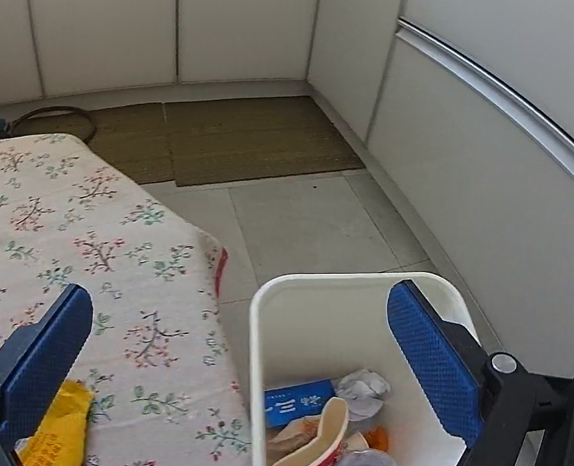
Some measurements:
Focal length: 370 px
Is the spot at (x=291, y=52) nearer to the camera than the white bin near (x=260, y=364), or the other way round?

white bin near (x=260, y=364)

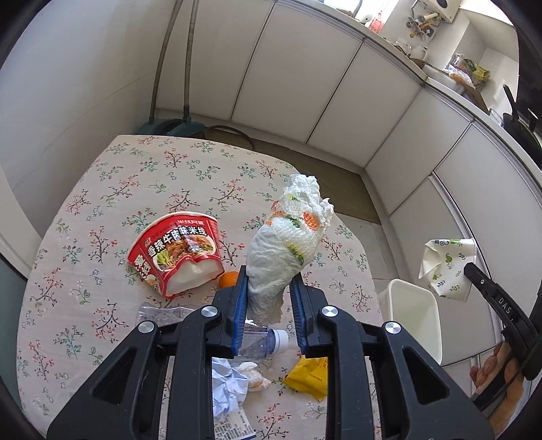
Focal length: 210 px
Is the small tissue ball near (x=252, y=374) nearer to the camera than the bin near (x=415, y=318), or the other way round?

small tissue ball

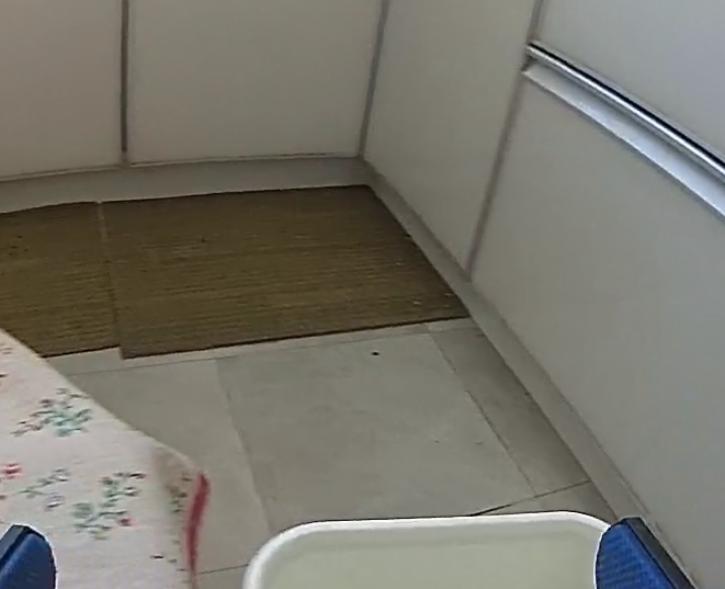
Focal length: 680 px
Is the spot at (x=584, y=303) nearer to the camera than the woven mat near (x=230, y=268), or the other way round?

spot at (x=584, y=303)

